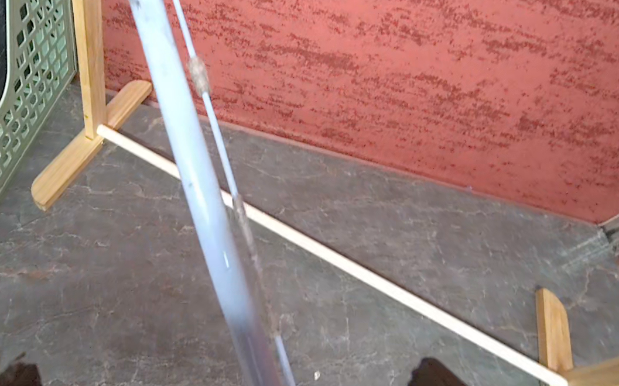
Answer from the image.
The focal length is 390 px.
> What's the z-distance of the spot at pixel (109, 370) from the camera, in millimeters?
around 343 millimeters
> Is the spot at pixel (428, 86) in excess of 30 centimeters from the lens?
yes
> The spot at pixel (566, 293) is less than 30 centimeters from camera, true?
no
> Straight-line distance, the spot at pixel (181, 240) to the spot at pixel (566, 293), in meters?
around 0.502 meters
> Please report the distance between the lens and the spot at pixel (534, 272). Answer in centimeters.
around 60.9 centimeters
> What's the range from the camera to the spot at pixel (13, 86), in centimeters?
around 34.0 centimeters
